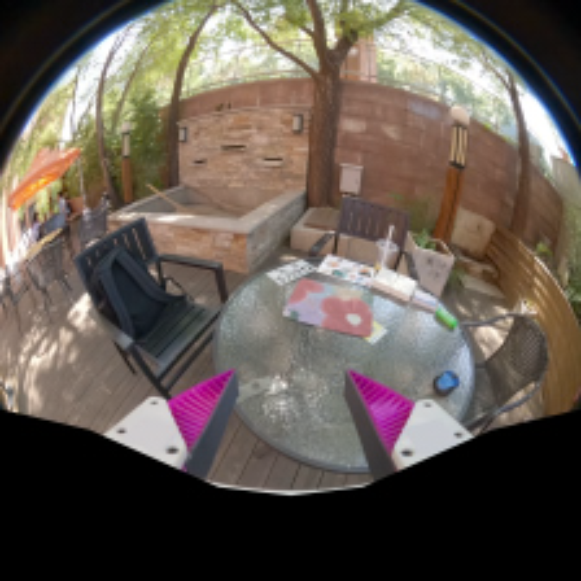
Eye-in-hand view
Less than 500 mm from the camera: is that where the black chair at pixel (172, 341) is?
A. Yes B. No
B. No
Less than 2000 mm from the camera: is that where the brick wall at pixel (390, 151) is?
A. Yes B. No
B. No
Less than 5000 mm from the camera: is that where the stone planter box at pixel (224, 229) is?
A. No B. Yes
B. Yes
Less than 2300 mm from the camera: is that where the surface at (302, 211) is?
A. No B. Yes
A. No
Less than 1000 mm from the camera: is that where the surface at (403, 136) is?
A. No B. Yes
A. No
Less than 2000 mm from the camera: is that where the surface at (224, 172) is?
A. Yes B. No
B. No
